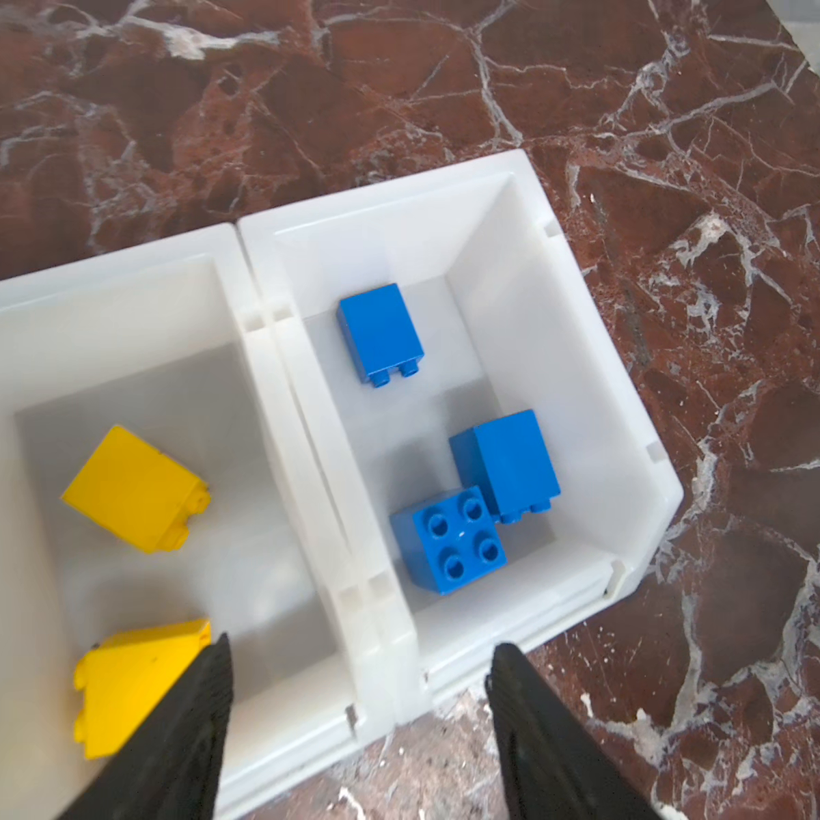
[request] does the gripper need to shift left to line up with the stray blue brick near x=447, y=536
[reply] No.
[request] How far are you from the blue lego near x=378, y=331? Measure from the fingertips. Measure in centimetres.
[reply] 15.6
[request] What's the along-axis gap between the gripper tips and the stray blue brick near x=447, y=536? Measure in centimetres.
[reply] 8.0
